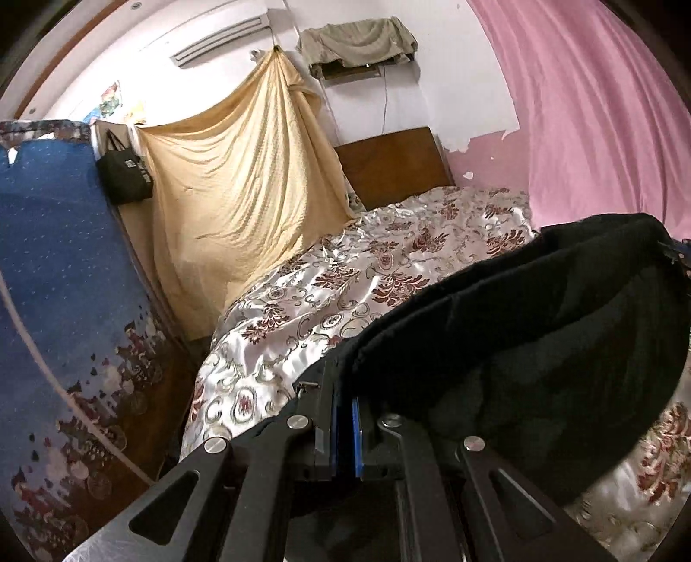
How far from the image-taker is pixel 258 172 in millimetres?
1167

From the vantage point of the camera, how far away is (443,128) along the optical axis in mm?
1384

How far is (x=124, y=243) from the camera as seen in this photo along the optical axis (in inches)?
32.78

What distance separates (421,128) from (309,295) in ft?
4.686

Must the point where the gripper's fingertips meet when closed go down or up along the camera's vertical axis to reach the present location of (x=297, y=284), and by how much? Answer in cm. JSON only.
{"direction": "up", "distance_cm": 7.8}

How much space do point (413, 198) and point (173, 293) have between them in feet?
4.516

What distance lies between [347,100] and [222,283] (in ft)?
4.391

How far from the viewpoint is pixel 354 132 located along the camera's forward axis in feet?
4.720

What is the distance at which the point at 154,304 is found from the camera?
37.19 inches

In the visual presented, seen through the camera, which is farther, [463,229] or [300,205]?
[300,205]

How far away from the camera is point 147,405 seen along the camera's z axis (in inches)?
26.26

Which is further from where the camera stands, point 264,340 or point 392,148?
point 392,148

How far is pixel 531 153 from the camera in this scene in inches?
25.08

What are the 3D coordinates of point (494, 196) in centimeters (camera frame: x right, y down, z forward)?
(68.9, -46.5, 100.3)

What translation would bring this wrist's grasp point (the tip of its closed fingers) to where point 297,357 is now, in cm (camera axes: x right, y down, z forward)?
(-8.8, 8.0, 38.0)

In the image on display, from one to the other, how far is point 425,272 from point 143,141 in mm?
1566

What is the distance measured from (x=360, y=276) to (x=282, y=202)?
686 mm

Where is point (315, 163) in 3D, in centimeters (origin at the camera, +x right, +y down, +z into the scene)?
(-14.1, -70.4, 125.8)

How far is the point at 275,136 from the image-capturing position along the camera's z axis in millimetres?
1166

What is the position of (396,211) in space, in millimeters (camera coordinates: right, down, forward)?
(274, -443, 1283)

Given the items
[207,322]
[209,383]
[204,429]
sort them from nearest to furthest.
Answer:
[204,429], [209,383], [207,322]

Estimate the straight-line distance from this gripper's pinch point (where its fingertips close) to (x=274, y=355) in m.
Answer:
0.432

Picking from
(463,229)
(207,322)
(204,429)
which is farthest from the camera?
(207,322)

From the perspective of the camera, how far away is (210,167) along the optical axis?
1147 mm

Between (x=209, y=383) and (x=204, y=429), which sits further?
(x=209, y=383)

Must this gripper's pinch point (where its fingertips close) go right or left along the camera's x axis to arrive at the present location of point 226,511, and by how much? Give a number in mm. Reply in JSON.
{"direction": "left", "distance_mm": 28}

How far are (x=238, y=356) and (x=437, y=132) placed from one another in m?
1.781
